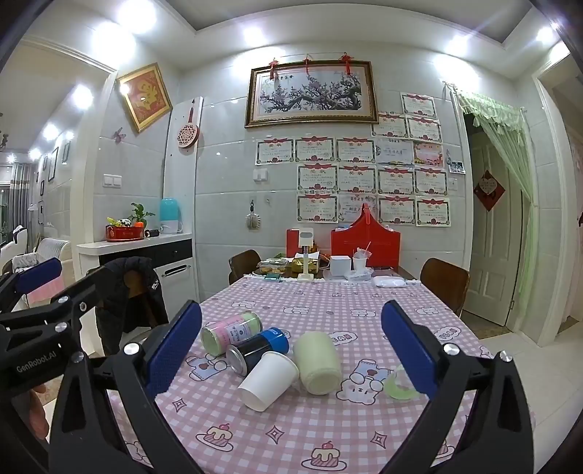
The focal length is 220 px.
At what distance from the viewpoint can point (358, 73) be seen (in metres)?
1.33

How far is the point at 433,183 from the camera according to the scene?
132.0cm

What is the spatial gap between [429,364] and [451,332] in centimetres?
58.1

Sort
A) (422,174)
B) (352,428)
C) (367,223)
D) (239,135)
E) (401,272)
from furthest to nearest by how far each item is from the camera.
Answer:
(239,135) → (422,174) → (367,223) → (401,272) → (352,428)

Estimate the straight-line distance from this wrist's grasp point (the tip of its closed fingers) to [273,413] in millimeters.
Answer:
271

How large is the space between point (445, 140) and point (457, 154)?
0.447ft

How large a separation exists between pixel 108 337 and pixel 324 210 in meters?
1.49

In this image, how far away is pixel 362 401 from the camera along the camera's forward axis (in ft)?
0.93

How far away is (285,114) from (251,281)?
3.995ft

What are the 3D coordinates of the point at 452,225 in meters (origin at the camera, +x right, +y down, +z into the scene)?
(1.166, -0.093, 1.314)

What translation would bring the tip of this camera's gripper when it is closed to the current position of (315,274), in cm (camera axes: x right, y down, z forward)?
(12.5, 14.1, 98.9)

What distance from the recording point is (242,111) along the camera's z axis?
1.56 meters

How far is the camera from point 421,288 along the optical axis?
817mm

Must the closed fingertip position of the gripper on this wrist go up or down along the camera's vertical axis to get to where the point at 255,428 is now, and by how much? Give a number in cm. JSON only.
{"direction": "down", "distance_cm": 23.4}

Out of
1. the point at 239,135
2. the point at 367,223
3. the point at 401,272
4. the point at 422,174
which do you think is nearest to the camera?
the point at 401,272

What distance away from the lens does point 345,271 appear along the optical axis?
1086 mm

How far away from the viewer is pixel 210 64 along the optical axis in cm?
158.4

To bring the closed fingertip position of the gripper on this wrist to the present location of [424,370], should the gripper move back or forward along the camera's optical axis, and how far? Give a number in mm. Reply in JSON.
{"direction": "back", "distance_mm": 66}

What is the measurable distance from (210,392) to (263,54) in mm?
2204

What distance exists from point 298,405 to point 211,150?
5.876ft

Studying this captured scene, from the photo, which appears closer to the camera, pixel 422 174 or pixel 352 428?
pixel 352 428

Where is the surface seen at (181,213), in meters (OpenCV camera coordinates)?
(-0.906, -0.211, 1.711)

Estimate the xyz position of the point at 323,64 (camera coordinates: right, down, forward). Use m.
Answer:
(0.257, -1.373, 1.375)

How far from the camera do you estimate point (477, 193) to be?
177.6 centimetres

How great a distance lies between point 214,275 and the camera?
1721mm

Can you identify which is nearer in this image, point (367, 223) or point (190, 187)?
point (367, 223)
